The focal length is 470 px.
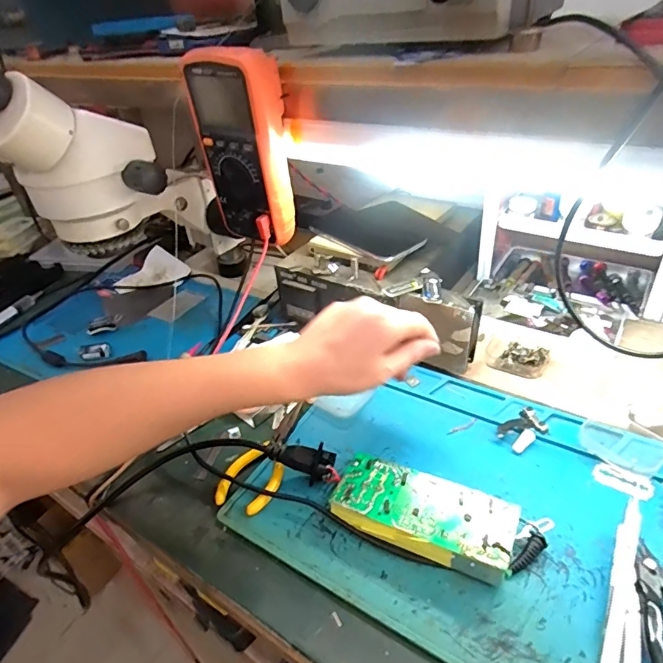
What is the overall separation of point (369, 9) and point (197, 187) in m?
0.29

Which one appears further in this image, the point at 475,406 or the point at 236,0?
the point at 236,0

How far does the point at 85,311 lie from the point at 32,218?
0.992 feet

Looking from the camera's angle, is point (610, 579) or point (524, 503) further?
point (524, 503)

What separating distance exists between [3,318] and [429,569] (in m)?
0.66

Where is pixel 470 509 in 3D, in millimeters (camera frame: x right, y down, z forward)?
(104, 133, 350)

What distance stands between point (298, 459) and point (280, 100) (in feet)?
1.05

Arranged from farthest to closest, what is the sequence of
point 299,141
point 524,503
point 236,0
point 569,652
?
1. point 236,0
2. point 299,141
3. point 524,503
4. point 569,652

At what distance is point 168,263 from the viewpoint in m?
0.72

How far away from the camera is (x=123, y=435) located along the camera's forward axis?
0.33m

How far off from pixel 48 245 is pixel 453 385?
0.72 metres

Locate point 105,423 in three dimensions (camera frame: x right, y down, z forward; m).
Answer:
(-0.156, 0.063, 0.321)

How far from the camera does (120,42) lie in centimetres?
55.1

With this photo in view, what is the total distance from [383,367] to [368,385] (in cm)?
2.0

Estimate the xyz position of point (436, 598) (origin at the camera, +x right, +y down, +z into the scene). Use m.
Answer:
(0.073, 0.185, 0.325)

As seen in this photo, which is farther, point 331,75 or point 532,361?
point 532,361

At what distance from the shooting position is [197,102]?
1.459ft

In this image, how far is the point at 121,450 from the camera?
1.105 ft

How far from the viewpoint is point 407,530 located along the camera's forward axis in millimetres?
341

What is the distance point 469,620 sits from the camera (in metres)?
0.31

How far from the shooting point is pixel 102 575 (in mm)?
1131

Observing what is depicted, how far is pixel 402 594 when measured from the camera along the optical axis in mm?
329

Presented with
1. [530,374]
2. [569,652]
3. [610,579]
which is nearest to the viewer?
[569,652]
